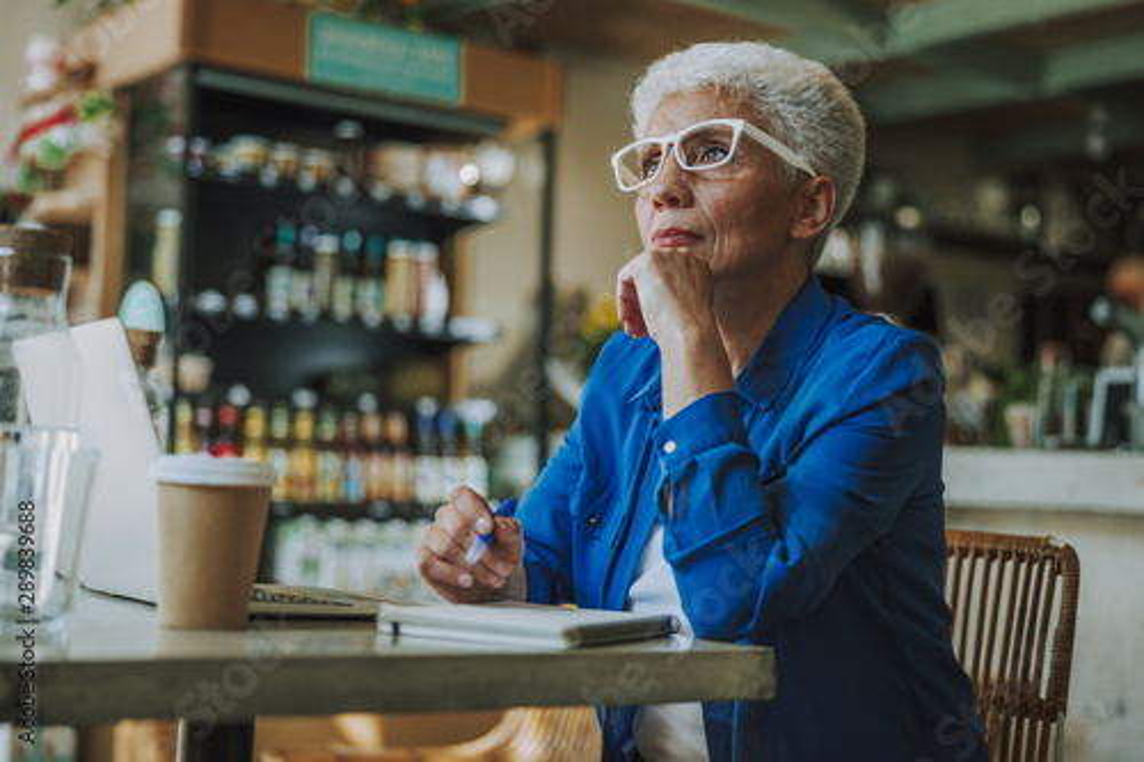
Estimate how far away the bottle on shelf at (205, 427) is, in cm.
438.3
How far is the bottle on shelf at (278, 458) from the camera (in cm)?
457.0
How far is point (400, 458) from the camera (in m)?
4.832
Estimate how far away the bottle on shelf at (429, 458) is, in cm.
488.7
